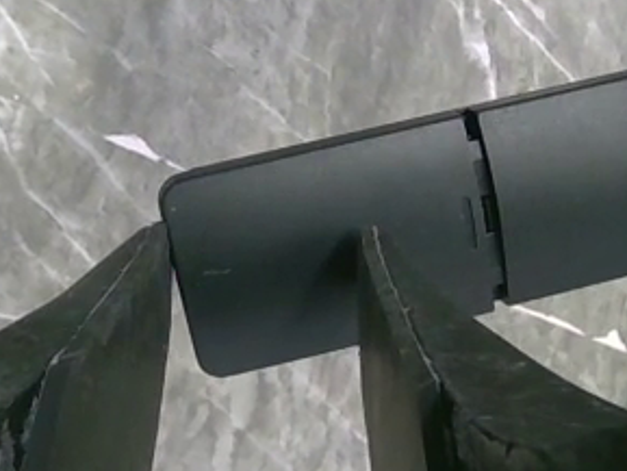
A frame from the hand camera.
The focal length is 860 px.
Q1. What's the camera depth reading for the spot at [326, 59]? Tell me briefly.
A1. Depth: 387 mm.

Q2. What's the camera depth reading for the spot at [94, 163]? Tell me briefly.
A2. Depth: 346 mm.

Q3. What's the camera depth reading for the spot at [64, 116]? Tell me briefly.
A3. Depth: 337 mm.

Q4. What's the camera depth reading for the spot at [252, 66]? Tell me briefly.
A4. Depth: 372 mm.

Q5. What's the camera depth reading for the spot at [122, 77]? Tell me briefly.
A5. Depth: 346 mm.

Q6. What's the camera depth reading for the spot at [463, 215]? Tell me briefly.
A6. Depth: 157 mm.

Q7. What depth does the camera see the spot at [354, 187] at? Answer in a sentence.
A7. That's 154 mm.

